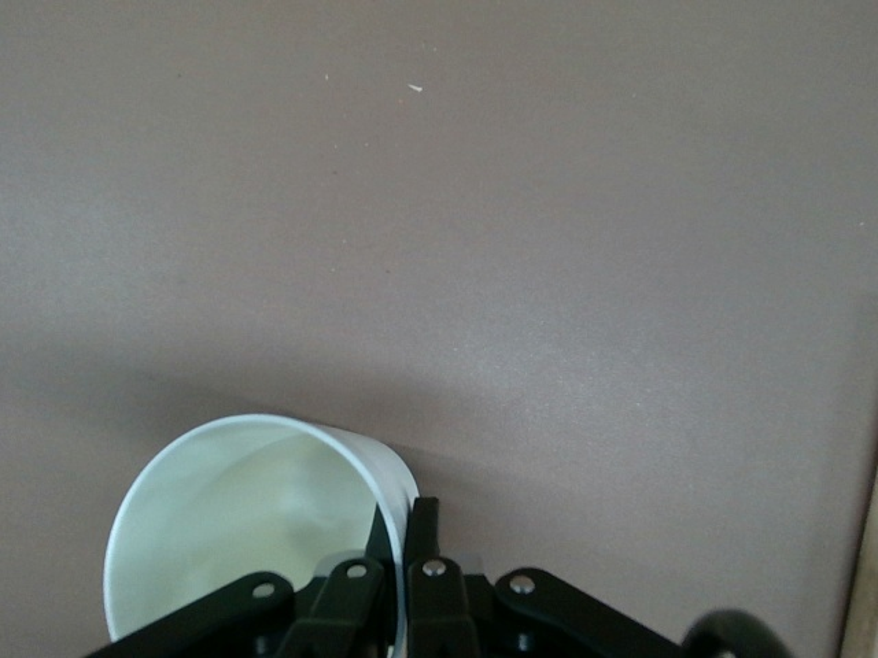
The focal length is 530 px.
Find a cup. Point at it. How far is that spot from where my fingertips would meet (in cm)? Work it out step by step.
Where the fingertips would meet: at (407, 524), depth: about 16.4 cm
Cup: at (257, 492), depth: about 19.4 cm
Forward = object depth - fingertip depth = 19.4 - 16.4 = 3.0 cm
Right of the fingertips: about -5.7 cm
Down from the fingertips: about 0.0 cm
Distance = sqrt(forward^2 + right^2 + down^2) = sqrt(3.0^2 + (-5.7)^2 + 0.0^2) = 6.4 cm
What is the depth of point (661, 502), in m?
0.21
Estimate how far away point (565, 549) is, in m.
0.21
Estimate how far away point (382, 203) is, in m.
0.23
